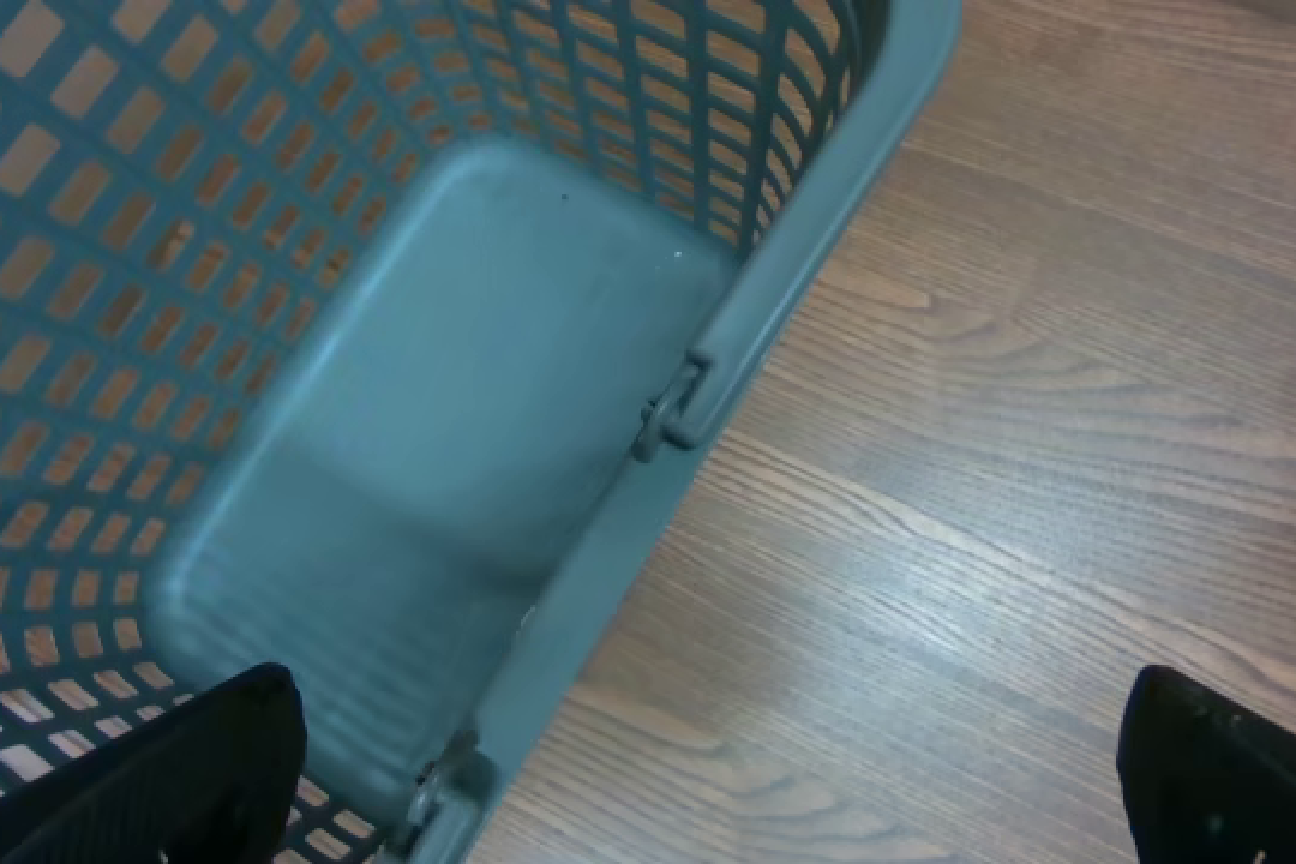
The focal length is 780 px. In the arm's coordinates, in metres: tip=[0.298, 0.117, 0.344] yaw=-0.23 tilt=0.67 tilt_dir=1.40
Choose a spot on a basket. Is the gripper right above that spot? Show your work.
Basket: at (375, 253)
Where the gripper would land: (727, 624)
Error right in the image ≈ -0.210 m
Error up in the image ≈ 0.215 m
Image right, in the arm's axes = (cos(yaw), sin(yaw)) = (cos(-0.23), sin(-0.23)) = (0.974, -0.228)
Image up, in the arm's axes = (-sin(yaw), cos(yaw)) = (0.228, 0.974)
Move = error right × image right + error up × image up = -0.210 × (0.974, -0.228) + 0.215 × (0.228, 0.974) = (-0.156, 0.257) m
Goal = tip + move = (0.298, 0.117) + (-0.156, 0.257) = (0.142, 0.374) m
Distance to move = √((-0.156)² + 0.257²) = 0.301 m
Lined up (within 0.02 m)? 0.301 ≥ 0.02, so no
